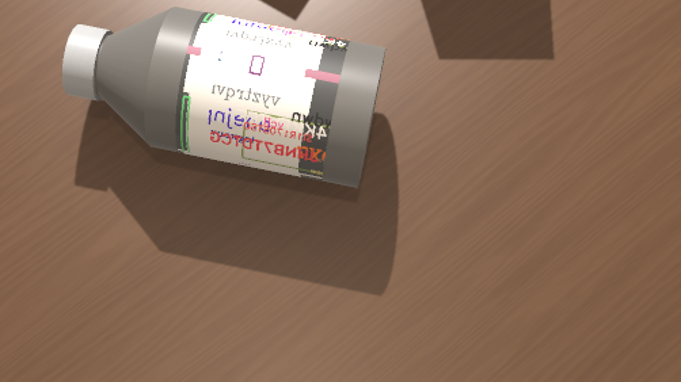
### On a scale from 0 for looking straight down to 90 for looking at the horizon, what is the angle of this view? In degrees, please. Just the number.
16

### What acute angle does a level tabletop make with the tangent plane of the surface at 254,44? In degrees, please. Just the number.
22

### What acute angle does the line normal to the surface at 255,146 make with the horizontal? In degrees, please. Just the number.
27

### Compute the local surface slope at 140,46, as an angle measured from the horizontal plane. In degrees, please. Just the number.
34

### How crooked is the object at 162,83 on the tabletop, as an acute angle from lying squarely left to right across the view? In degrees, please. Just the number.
11

